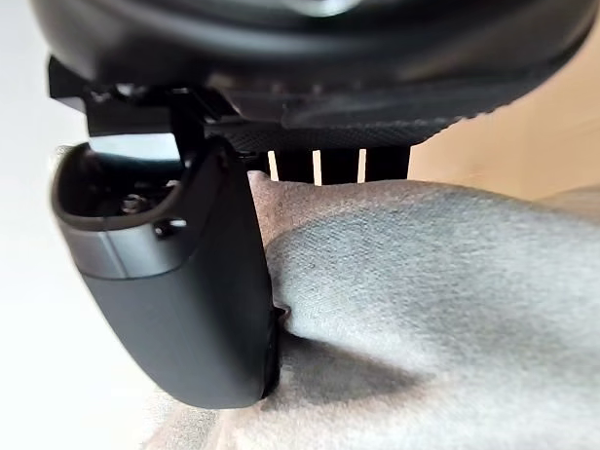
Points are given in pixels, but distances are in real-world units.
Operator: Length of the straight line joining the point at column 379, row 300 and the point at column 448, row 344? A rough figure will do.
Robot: Roughly 2 centimetres.
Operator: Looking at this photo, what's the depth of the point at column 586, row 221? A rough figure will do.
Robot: Looks like 7 centimetres.
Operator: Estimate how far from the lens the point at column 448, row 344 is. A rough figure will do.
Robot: Its depth is about 7 centimetres.
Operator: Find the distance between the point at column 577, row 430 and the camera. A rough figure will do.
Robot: Depth: 6 centimetres.
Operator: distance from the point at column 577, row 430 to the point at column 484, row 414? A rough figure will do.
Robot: Roughly 2 centimetres in a straight line.
